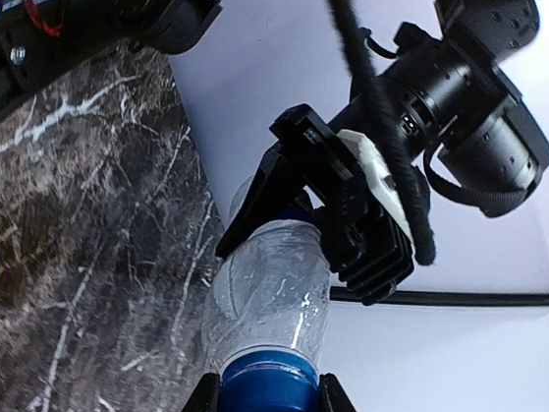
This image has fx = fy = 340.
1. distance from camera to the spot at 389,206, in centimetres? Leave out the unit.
11.7
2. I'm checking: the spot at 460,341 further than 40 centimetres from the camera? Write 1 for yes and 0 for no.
1
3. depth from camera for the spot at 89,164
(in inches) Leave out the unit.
12.8
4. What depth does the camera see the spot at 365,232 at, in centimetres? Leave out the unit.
11.7
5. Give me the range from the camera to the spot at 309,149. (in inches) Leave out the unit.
6.9
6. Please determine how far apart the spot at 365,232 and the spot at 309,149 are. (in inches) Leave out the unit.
2.8
